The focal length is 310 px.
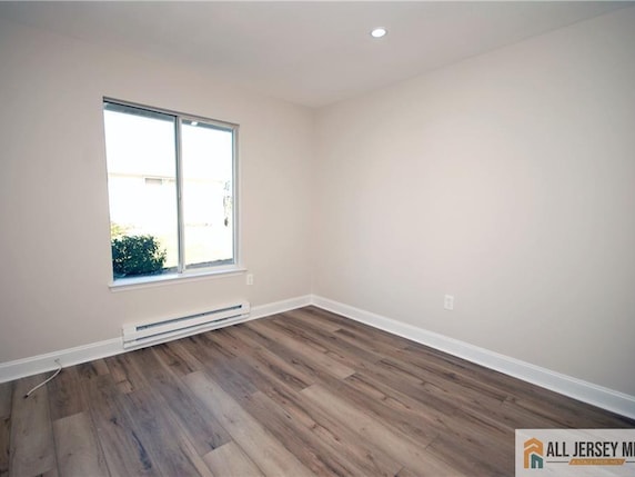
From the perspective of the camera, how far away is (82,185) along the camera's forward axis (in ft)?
7.74

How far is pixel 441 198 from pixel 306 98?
192 centimetres

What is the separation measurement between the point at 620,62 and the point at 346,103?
7.38 feet

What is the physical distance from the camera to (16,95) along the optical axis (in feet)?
6.79

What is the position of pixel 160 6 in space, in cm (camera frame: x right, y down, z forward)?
(-100, -148, 191)

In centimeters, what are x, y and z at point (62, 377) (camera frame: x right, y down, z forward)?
(-191, 104, 220)

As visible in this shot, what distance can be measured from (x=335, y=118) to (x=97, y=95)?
2418 millimetres

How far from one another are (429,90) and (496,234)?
141 centimetres

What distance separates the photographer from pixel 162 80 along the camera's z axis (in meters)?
2.71

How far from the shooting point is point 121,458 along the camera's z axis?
1.52 m

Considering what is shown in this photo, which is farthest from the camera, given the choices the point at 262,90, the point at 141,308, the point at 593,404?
the point at 262,90

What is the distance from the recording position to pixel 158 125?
113 inches

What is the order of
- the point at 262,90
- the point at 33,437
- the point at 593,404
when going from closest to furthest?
the point at 33,437, the point at 593,404, the point at 262,90

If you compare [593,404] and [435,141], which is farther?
[435,141]

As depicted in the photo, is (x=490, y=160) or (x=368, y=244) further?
(x=368, y=244)

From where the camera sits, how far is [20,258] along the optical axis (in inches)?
84.1

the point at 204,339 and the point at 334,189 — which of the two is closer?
the point at 204,339

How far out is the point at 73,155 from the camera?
2310 millimetres

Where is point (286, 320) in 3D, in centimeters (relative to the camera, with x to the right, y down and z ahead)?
(-36, 95, 353)

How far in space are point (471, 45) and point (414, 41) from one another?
0.44 metres

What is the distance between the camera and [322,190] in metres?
3.97

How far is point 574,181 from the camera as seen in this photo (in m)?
2.17

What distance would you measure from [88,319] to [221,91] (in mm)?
2445
